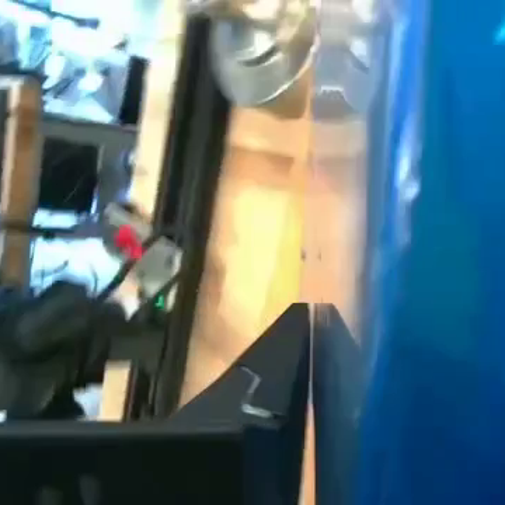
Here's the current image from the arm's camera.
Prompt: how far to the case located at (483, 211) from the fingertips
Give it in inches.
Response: 2.7

